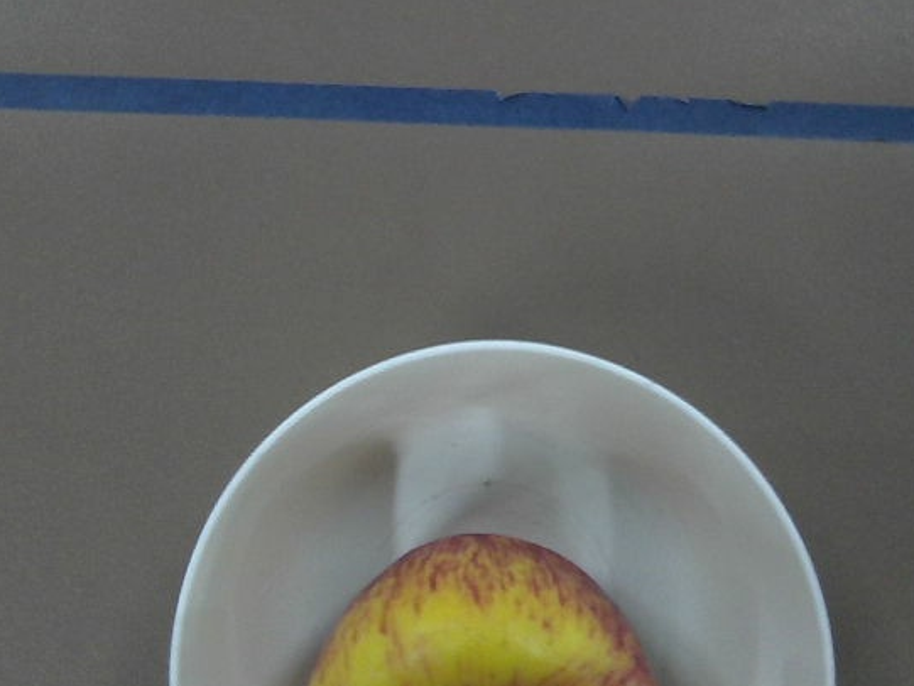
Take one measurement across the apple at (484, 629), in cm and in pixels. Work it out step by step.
Real size ≈ 5.6 cm
Endpoints: (335, 629), (631, 629)
Apparent size = 631 − 335 = 296 px
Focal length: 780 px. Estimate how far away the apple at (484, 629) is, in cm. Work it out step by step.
Distance from the camera = focal length × real size ÷ apparent size = 780 × 5.6 ÷ 296 = 14.8 cm
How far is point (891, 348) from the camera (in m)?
0.20
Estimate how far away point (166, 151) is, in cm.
20.4
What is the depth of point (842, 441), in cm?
19.2
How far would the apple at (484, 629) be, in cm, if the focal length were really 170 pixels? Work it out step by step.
Distance from the camera = focal length × real size ÷ apparent size = 170 × 5.6 ÷ 296 = 3.2 cm
